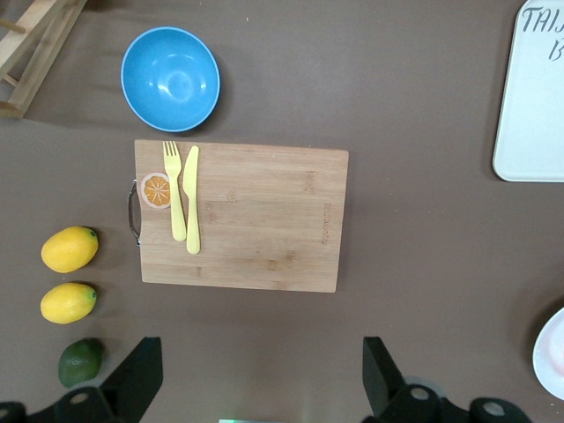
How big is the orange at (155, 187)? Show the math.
Actual size ≈ 5.5 cm
Edges: (155, 173), (155, 208)
Size in pixels = 208 − 173 = 35 px
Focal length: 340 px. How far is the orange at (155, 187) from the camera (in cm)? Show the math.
Depth = focal length × actual size / size in pixels = 340 × 5.5 / 35 = 53.4 cm
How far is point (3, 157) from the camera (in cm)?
53.6
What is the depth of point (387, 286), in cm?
58.7
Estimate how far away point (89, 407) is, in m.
0.099
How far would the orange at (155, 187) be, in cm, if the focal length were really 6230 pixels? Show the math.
Depth = focal length × actual size / size in pixels = 6230 × 5.5 / 35 = 979.0 cm
